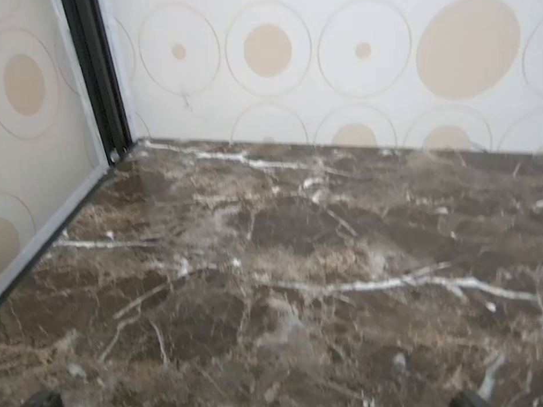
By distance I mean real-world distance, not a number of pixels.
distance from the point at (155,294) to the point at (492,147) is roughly 0.427 m
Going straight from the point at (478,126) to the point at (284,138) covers 0.235 m.
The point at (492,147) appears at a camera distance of 0.486 m.
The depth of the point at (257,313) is 0.282 m.
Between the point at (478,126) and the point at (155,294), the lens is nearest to the point at (155,294).
